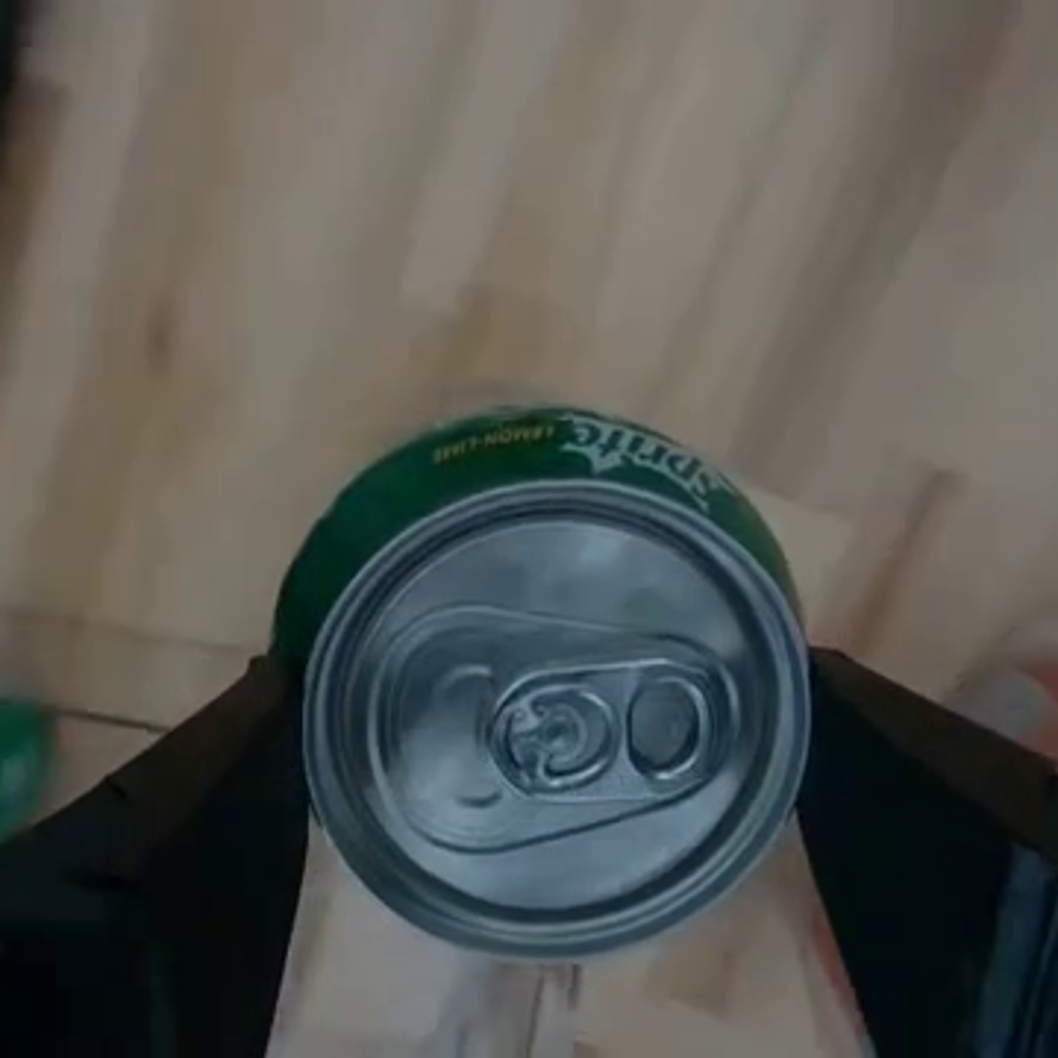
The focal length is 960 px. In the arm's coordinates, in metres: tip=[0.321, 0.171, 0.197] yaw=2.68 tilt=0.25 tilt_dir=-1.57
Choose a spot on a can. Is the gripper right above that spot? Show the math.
Can: at (539, 601)
Spot straight below the gripper: (527, 703)
Error right in the picture ≈ 0.002 m
Error up in the picture ≈ 0.014 m
Picture right, in the arm's axes = (cos(yaw), sin(yaw)) = (cos(2.68), sin(2.68)) = (-0.895, 0.445)
Picture up, in the arm's axes = (-sin(yaw), cos(yaw)) = (-0.445, -0.895)
Move = error right · picture right + error up · picture up = 0.002 · (-0.895, 0.445) + 0.014 · (-0.445, -0.895) = (-0.008, -0.012) m
Target = tip + move = (0.321, 0.171) + (-0.008, -0.012) = (0.313, 0.159) m
Distance to move = √((-0.008)² + (-0.012)²) = 0.014 m
Lined up (within 0.02 m)? 0.014 < 0.02, so yes
